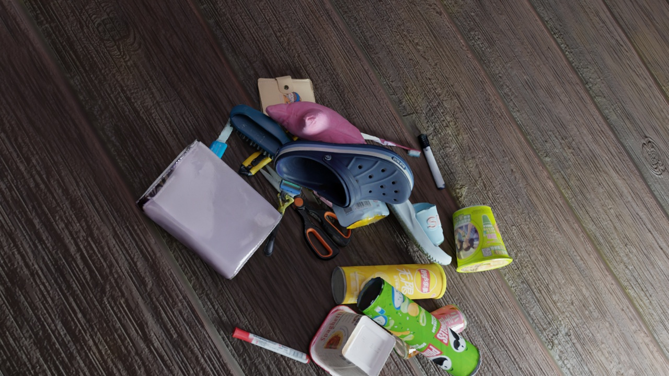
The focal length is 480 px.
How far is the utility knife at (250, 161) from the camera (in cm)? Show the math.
Edge pixels: (243, 175), (293, 135)
Real span parallel to the image plane ≈ 12.4 cm
Apparent span = √((293 - 243)² + (175 - 135)²) = 64 px
Distance = focal length × real span / apparent span = 480 × 12.4 / 64 = 93.0 cm
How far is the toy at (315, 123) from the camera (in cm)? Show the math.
Edge pixels: (268, 114), (359, 130)
Real span parallel to the image plane ≈ 16.8 cm
Apparent span = √((359 - 268)² + (130 - 114)²) = 92 px
Distance = focal length × real span / apparent span = 480 × 16.8 / 92 = 87.7 cm
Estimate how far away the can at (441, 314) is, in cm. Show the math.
Edge pixels: (394, 349), (463, 313)
Real span parallel to the image plane ≈ 15.1 cm
Apparent span = √((463 - 394)² + (349 - 313)²) = 78 px
Distance = focal length × real span / apparent span = 480 × 15.1 / 78 = 92.9 cm
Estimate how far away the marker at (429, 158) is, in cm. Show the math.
Edge pixels: (421, 134), (442, 189)
Real span parallel to the image plane ≈ 13.1 cm
Apparent span = √((442 - 421)² + (189 - 134)²) = 59 px
Distance = focal length × real span / apparent span = 480 × 13.1 / 59 = 106.6 cm
